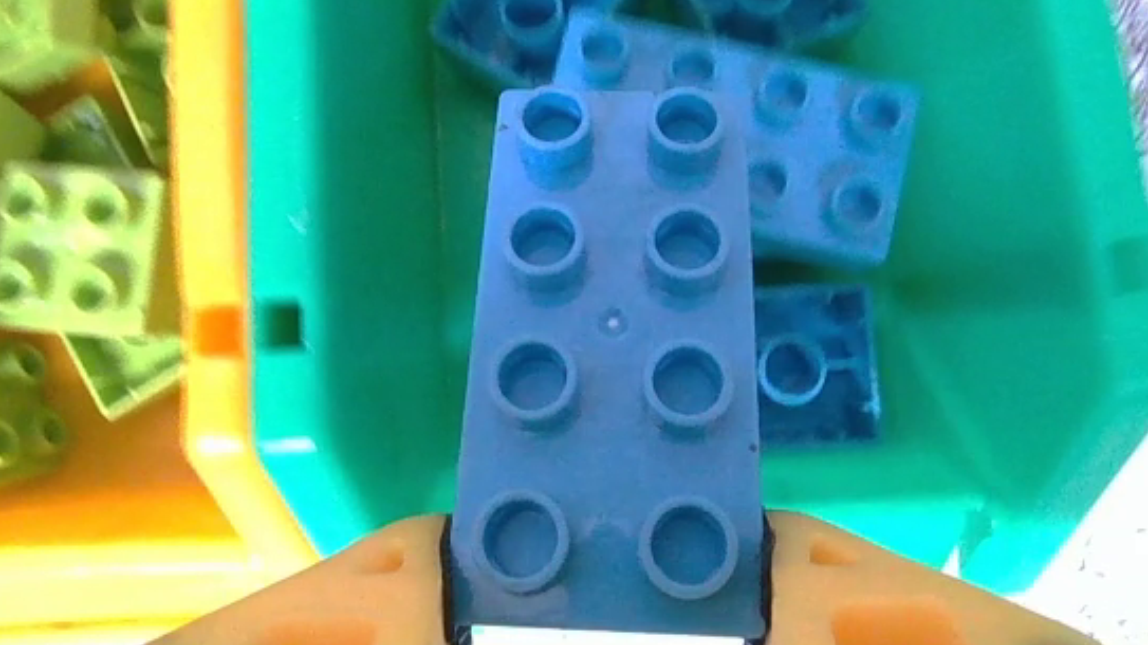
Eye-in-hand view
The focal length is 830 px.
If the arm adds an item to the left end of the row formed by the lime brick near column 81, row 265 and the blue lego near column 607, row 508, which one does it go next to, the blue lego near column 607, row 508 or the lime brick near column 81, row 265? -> The lime brick.
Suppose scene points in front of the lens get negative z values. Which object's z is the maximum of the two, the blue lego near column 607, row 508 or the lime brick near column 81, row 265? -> The blue lego.
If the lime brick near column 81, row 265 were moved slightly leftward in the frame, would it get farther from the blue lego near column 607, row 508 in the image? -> Yes.
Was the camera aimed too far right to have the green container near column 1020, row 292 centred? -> No.
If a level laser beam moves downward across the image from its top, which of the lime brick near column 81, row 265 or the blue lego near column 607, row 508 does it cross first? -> The lime brick.
